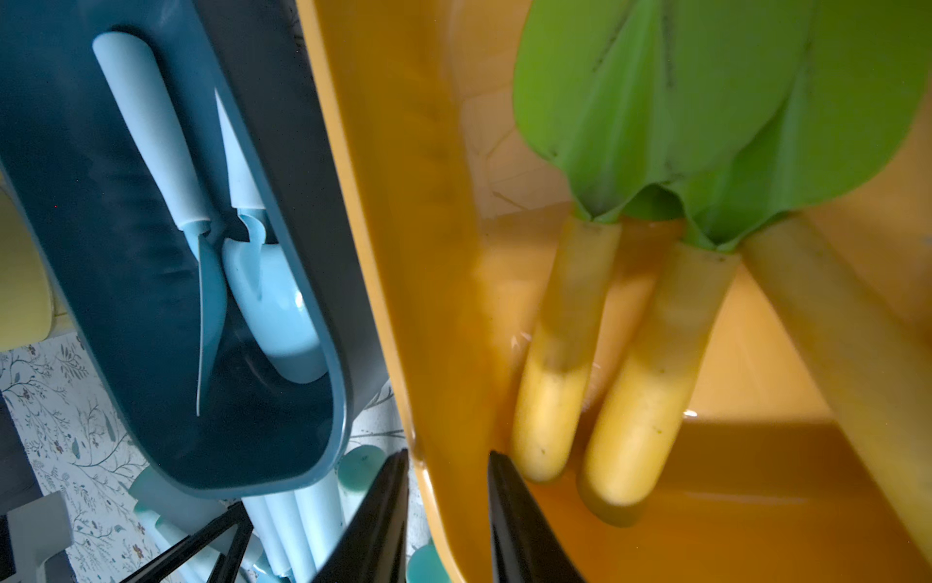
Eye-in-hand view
The wooden handle at (x=558, y=367), left of the hand or right of it?
right
The yellow handle at (x=639, y=420) is the target. How far do I shift sideways and vertically to align in centimeters?
right 6.1 centimetres, up 0.3 centimetres
How far must the jaws travel forward to reach the level of the yellow handle at (x=639, y=420) in centimeters?
1.6 centimetres
If I want the jaws centered on the wooden handle at (x=558, y=367) vertically in the wrist view, how far up or down do I go in centimeters?
up 1.4 centimetres
